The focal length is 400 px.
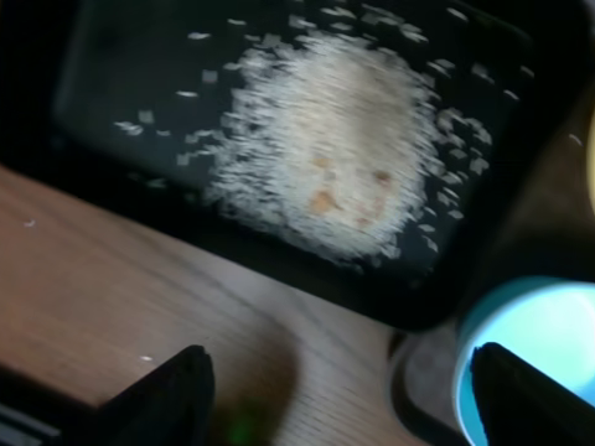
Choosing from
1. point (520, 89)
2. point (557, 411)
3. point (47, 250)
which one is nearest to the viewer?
point (557, 411)

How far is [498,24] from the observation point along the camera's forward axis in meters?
0.21

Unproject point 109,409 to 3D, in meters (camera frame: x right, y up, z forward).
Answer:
(-0.030, -0.030, 0.068)

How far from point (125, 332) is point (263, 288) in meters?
0.10

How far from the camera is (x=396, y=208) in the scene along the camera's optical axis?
238mm

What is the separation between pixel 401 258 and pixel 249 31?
0.16 metres

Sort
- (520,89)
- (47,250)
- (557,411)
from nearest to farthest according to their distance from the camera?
1. (557,411)
2. (520,89)
3. (47,250)

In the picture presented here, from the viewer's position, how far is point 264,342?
272mm

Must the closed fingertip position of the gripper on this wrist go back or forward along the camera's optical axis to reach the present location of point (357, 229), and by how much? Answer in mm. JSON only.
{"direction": "forward", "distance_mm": 149}

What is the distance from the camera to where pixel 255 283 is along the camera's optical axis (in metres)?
0.26

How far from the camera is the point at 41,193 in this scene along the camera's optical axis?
26.8 centimetres

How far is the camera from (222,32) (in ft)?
0.76

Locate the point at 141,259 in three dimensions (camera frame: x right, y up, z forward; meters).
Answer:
(-0.099, -0.024, 0.270)

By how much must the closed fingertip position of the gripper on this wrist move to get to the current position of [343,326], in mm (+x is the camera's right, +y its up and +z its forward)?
(22, -34, 169)

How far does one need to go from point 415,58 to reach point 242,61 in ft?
0.32

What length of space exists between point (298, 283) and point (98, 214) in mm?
138

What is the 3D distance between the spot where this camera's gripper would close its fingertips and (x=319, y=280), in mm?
141

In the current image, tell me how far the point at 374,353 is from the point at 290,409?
0.07 meters

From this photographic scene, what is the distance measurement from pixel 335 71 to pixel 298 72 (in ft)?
0.07

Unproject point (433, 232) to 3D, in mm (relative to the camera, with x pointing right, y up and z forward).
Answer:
(84, -6, 240)

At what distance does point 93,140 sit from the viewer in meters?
0.26

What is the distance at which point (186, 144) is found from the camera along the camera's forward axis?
24.8 cm

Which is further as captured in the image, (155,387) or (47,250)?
(47,250)

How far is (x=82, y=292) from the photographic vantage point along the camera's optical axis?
280 millimetres

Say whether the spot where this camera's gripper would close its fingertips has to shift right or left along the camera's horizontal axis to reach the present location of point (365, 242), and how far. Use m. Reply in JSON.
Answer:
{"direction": "right", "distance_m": 0.033}

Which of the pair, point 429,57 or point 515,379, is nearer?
point 515,379

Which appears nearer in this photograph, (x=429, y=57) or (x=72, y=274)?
(x=429, y=57)
